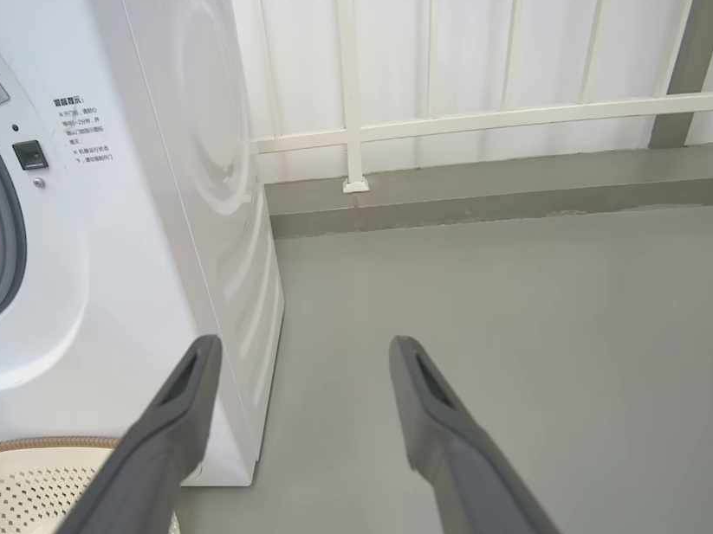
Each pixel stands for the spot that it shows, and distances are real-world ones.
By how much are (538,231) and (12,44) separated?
1.146m

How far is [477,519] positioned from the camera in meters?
0.062

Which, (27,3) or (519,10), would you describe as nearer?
(27,3)

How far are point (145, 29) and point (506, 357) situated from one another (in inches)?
27.60

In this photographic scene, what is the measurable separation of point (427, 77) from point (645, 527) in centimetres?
113.3

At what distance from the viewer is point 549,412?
0.656 metres

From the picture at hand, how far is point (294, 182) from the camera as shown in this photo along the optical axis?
141.6 centimetres

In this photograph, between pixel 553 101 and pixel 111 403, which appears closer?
pixel 111 403

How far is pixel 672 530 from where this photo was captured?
0.494 metres

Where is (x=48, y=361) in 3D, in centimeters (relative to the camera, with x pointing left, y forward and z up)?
(33.2, 40.6, -10.0)

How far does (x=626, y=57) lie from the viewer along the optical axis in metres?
1.278

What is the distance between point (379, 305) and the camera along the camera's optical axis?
3.049 ft

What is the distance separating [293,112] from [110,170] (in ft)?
3.499

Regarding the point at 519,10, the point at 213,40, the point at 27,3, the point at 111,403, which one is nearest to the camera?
the point at 27,3

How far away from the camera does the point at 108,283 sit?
35.7 cm

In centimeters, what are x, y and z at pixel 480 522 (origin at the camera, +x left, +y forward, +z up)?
(-1.8, 6.1, -3.8)

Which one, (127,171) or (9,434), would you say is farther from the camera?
(9,434)

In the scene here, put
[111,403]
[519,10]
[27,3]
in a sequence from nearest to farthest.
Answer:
1. [27,3]
2. [111,403]
3. [519,10]

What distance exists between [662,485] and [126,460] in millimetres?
684

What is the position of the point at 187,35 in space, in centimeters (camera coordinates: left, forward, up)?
(17.3, 43.8, 23.8)

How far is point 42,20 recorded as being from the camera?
10.23 inches

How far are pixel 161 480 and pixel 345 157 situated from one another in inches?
53.32

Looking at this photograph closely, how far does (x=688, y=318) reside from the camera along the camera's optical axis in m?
0.830
